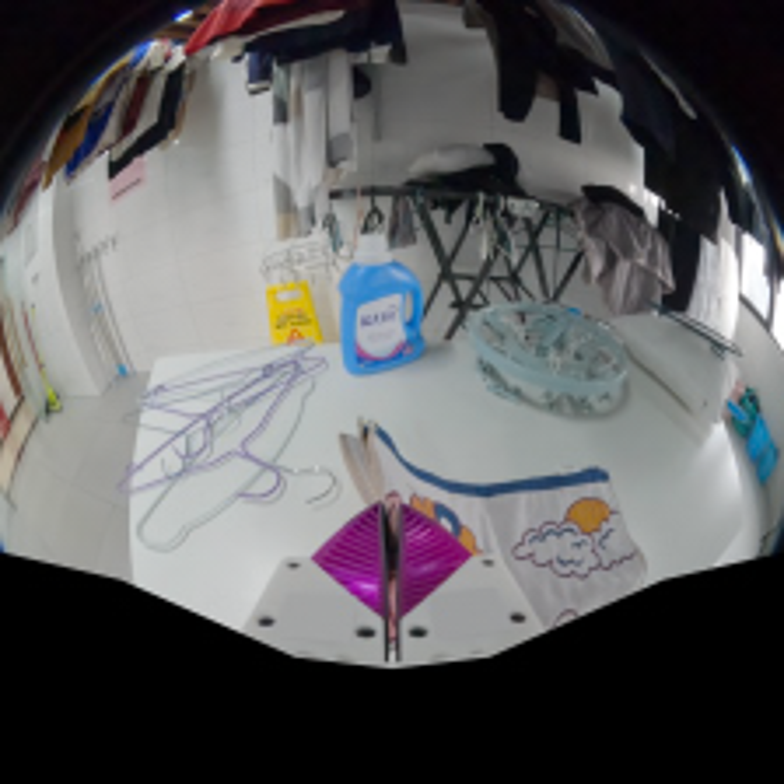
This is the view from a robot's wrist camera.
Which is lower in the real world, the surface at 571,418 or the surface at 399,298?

the surface at 571,418

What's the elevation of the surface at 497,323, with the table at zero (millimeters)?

57 mm

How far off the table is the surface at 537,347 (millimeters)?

46 mm

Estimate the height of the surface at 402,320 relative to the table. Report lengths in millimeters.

89 mm

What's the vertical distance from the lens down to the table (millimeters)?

295 mm

